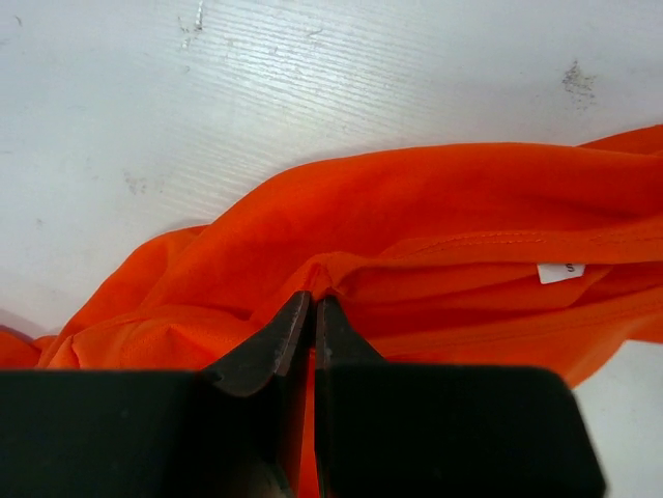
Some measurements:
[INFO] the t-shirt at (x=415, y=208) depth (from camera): 18.4 centimetres
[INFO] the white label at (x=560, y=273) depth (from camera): 17.1 centimetres
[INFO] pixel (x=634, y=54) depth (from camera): 19.6 centimetres
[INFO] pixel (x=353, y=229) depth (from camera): 18.8 centimetres
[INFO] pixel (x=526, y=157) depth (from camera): 17.3 centimetres
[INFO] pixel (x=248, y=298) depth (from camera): 19.2 centimetres
